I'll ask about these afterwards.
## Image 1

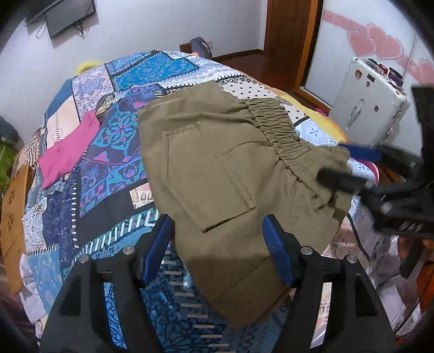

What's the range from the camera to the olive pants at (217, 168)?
5.4in, roughly.
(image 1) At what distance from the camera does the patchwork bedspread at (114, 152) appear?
I'd estimate 8.3in.
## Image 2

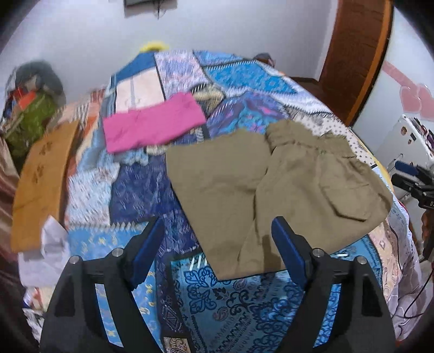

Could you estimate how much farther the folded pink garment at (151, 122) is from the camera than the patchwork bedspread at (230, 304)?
10.6in behind.
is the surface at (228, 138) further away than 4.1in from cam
Yes
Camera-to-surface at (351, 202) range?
About 6.0in from the camera.
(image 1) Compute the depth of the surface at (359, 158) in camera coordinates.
About 5.3in.
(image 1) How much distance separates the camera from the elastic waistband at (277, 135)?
About 6.5in.
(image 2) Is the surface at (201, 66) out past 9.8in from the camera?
Yes
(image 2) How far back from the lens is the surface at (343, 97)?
The depth is 58.9in.
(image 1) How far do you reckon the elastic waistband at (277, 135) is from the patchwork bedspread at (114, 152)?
About 8.7in.
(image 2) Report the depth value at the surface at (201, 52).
23.2in.
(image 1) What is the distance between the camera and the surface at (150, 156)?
Approximately 6.2in.
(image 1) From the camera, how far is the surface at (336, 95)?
I'd estimate 37.3in.
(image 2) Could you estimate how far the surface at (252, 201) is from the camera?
About 6.7in from the camera.
